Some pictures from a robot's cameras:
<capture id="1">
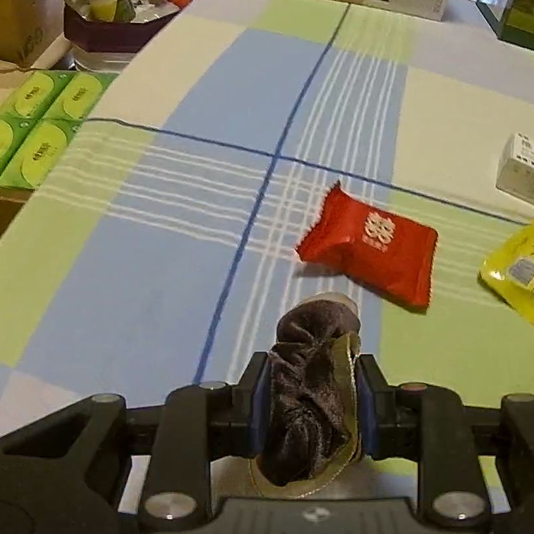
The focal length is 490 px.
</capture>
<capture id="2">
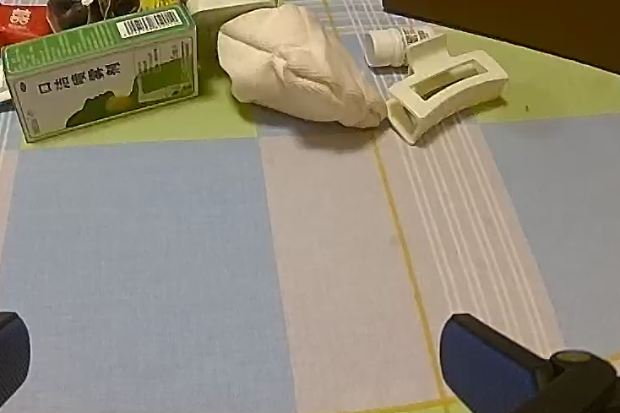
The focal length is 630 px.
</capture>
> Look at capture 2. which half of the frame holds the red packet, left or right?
Left
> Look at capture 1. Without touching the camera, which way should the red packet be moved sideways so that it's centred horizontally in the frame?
Left
